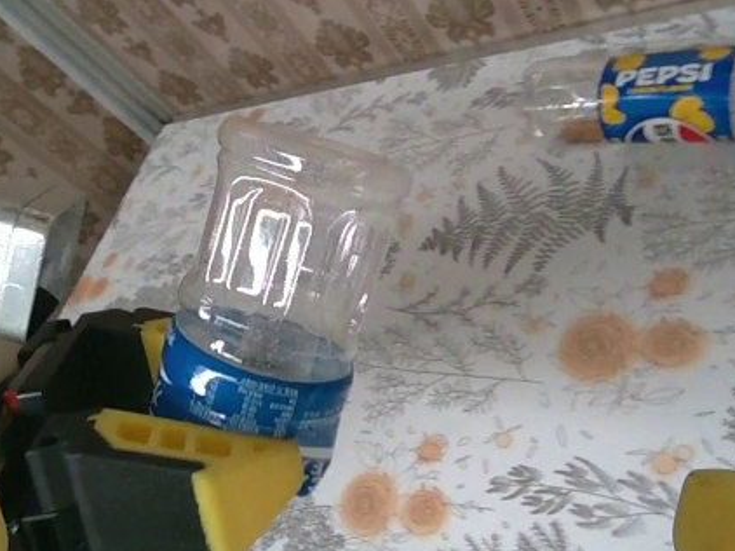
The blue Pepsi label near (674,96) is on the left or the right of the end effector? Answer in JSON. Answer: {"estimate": "right"}
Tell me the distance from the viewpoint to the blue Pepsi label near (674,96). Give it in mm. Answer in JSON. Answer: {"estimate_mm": 400}
